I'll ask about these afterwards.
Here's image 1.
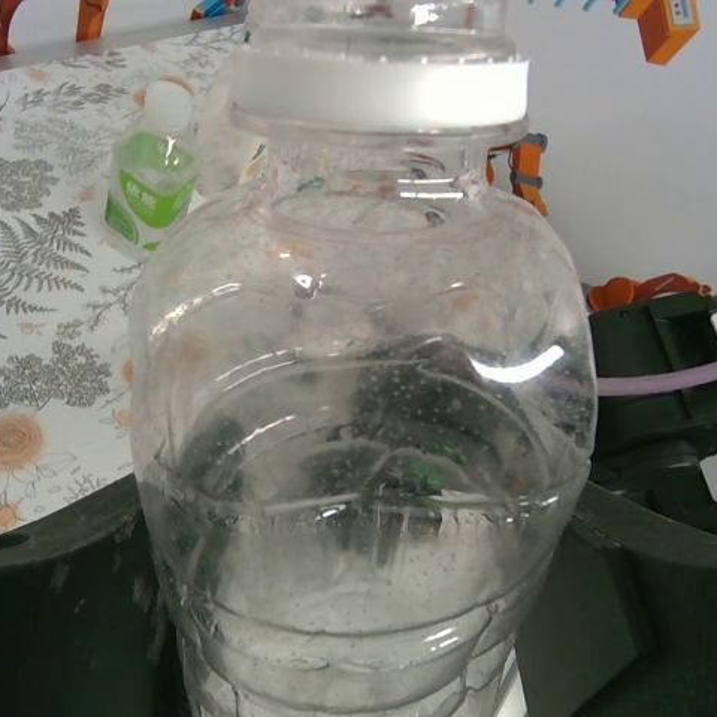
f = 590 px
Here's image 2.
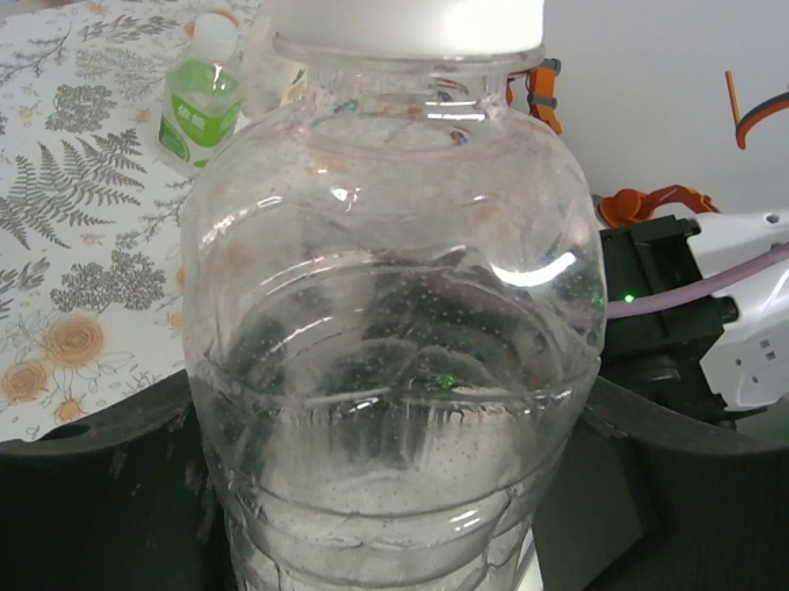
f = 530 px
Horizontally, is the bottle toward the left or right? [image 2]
left
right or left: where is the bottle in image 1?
left
